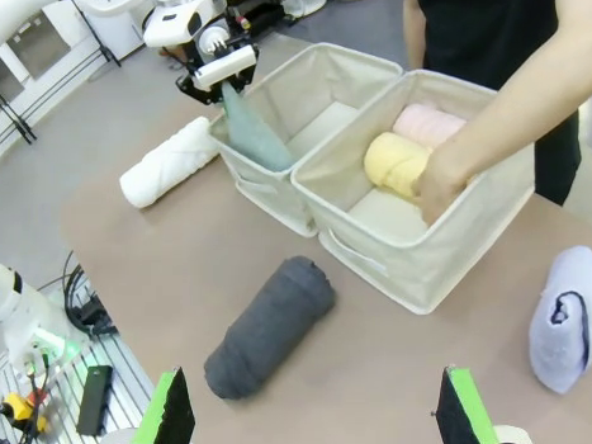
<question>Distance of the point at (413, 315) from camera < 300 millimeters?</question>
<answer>No.</answer>
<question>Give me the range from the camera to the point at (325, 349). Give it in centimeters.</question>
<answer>58.9</answer>
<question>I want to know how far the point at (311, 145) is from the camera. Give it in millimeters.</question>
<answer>843</answer>
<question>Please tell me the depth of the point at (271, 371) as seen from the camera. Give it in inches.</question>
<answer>22.3</answer>
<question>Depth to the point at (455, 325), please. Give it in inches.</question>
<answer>21.6</answer>
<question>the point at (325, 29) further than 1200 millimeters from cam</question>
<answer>Yes.</answer>
